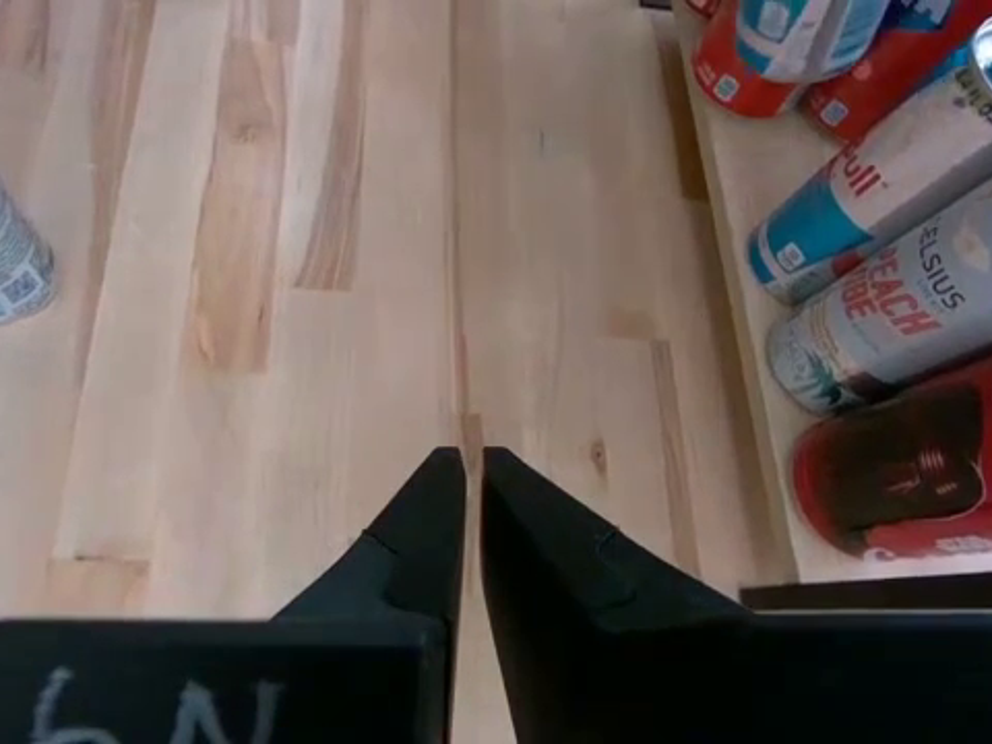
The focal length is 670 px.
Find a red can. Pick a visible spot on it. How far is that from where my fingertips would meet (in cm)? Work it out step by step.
Where the fingertips would meet: at (480, 479), depth ≈ 10.9 cm
Red can: at (939, 474), depth ≈ 22.7 cm
Ahead = object depth - fingertip depth = 22.7 - 10.9 = 11.8 cm
Right of the fingertips ≈ 16.9 cm
Down from the fingertips ≈ 1.9 cm
Total distance = √(ahead² + right² + down²) = √(11.8² + 16.9² + 1.9²) = 20.7 cm
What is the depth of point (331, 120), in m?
0.399
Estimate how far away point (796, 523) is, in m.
0.299
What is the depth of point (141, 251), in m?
0.354
